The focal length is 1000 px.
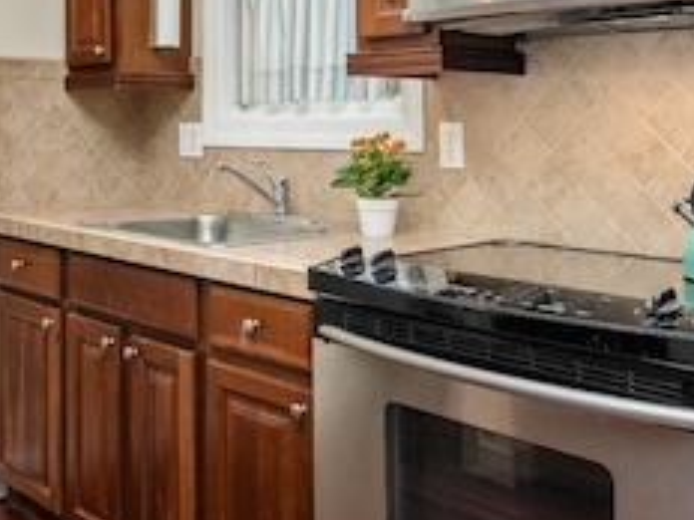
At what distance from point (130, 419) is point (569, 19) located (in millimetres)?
1404

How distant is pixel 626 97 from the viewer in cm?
226

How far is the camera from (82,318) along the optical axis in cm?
265

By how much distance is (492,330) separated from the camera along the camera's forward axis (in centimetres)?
170

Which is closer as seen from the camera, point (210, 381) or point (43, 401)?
point (210, 381)

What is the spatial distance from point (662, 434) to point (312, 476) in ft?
2.48

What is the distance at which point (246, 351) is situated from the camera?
2.18 m

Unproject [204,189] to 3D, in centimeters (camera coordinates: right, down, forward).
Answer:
(-47, -23, 328)

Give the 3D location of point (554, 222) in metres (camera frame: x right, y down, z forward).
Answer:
(0.46, -0.09, 2.40)

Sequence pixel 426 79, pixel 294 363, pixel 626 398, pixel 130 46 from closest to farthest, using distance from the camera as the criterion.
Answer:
pixel 626 398
pixel 294 363
pixel 426 79
pixel 130 46

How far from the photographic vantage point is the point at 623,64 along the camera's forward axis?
88.8 inches

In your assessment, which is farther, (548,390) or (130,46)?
(130,46)

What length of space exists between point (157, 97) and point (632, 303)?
83.8 inches

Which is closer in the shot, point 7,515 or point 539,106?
point 539,106

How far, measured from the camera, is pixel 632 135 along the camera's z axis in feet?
7.42

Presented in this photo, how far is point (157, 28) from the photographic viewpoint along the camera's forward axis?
10.2ft

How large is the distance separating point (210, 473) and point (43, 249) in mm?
893

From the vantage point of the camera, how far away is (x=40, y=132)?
10.5 ft

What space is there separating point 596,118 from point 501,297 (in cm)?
73

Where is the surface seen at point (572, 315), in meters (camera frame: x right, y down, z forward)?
(0.33, 0.08, 1.62)

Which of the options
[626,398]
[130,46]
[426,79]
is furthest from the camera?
[130,46]

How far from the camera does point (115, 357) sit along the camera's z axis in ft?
8.31

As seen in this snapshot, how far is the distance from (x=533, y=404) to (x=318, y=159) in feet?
4.59
